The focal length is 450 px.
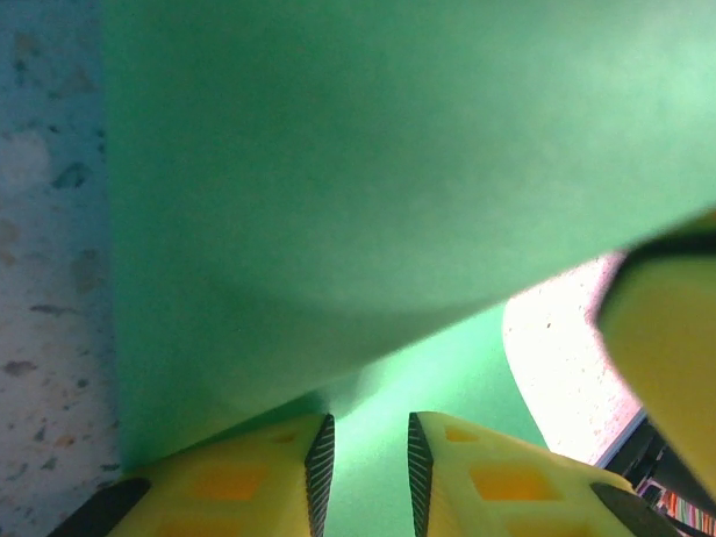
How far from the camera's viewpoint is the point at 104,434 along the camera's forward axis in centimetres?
6.2

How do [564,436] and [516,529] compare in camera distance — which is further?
[564,436]

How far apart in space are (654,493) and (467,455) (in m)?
0.42

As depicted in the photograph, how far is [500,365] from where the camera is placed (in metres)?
0.13

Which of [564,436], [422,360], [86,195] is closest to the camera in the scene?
[86,195]

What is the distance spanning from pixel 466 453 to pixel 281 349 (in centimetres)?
3.5

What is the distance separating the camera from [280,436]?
0.250ft

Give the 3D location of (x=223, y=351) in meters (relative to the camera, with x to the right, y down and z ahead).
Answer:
(-0.021, 0.013, 0.071)

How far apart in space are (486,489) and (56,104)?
0.07m

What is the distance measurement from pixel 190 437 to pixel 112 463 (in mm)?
11

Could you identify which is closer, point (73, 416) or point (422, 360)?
point (73, 416)

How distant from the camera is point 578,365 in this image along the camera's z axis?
0.19 meters

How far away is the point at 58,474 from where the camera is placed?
0.06 m

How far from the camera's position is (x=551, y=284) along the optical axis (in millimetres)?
140

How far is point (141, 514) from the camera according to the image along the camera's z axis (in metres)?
0.06

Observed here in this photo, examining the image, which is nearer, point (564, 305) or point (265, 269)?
point (265, 269)

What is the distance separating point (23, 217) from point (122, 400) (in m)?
0.03

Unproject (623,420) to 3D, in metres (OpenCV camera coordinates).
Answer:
(0.177, 0.101, 0.298)

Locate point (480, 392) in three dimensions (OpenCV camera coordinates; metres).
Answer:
(0.036, 0.036, 0.133)

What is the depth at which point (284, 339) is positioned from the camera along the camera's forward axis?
0.08 m

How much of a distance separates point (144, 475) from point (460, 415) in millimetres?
91

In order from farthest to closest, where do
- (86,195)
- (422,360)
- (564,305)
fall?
(564,305), (422,360), (86,195)

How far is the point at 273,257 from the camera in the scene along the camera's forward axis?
0.226ft
